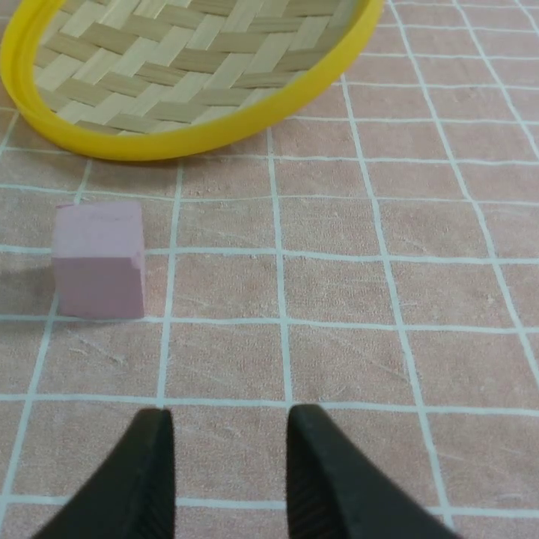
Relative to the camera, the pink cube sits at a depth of 27cm.
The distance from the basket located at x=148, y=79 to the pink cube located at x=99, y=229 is 17cm.
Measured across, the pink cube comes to 3cm.
